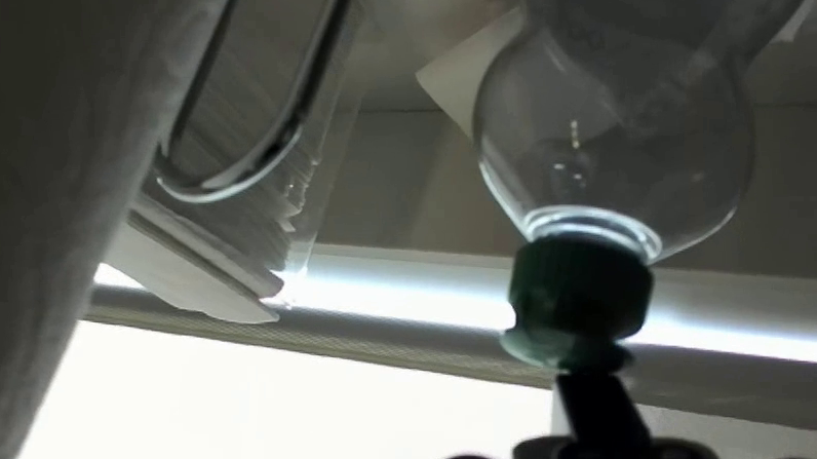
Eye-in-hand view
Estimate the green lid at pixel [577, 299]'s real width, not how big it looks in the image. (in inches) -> 1.1 in
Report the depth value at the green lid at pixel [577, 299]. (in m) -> 0.150 m
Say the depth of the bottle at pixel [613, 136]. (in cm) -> 15.2 cm
